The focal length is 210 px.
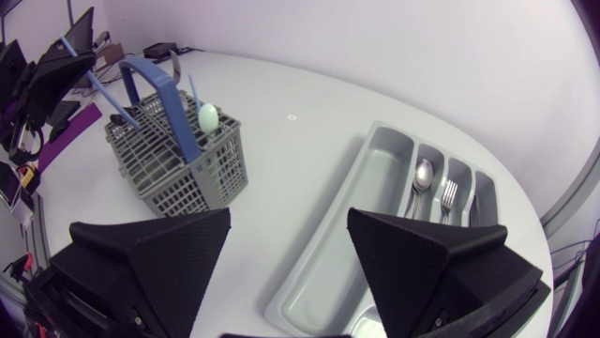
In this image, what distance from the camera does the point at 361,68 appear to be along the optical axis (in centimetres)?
57.5

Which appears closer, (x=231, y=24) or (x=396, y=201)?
(x=396, y=201)

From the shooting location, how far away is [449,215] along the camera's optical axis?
28.2 centimetres

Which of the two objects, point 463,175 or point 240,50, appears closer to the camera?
point 463,175

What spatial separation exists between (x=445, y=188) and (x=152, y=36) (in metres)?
1.676

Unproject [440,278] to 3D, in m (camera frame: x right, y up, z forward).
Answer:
(0.040, -0.032, 0.040)

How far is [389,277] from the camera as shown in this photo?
6.4cm

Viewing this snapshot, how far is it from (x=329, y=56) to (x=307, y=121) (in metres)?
0.296

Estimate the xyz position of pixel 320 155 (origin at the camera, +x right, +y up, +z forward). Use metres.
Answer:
(0.052, 0.005, 0.385)

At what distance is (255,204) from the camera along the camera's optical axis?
309 mm

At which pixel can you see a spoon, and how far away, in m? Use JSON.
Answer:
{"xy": [424, 174], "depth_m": 0.321}

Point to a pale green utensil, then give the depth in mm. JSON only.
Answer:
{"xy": [207, 116], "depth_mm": 231}

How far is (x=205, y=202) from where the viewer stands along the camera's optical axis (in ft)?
0.822

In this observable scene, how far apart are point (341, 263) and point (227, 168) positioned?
7.52 inches

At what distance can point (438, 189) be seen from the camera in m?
0.282

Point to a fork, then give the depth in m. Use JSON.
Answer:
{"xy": [448, 195], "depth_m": 0.304}

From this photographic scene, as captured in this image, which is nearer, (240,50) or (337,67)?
(337,67)

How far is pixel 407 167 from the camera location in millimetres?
304

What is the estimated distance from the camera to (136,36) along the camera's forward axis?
1.150m

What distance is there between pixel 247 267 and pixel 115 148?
0.778ft
